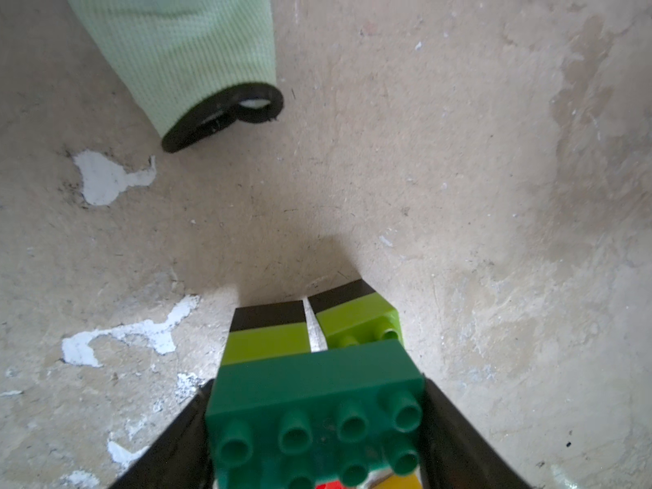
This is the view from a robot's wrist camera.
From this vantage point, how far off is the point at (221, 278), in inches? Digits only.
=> 5
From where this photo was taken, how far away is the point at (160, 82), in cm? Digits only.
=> 10
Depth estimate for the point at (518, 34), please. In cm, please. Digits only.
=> 15
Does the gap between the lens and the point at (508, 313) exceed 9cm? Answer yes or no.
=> Yes.
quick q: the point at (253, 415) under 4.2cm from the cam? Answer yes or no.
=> No.
